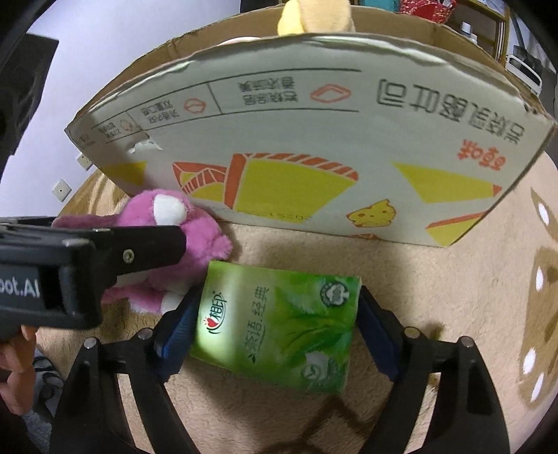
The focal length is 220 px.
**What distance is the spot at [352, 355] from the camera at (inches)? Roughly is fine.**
4 inches

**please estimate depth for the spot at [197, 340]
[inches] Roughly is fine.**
3 inches

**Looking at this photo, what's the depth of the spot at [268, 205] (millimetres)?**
103 millimetres

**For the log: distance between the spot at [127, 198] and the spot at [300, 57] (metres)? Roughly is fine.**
0.22 metres

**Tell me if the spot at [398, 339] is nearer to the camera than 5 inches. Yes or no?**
yes

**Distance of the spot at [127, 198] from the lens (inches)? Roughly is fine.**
7 inches

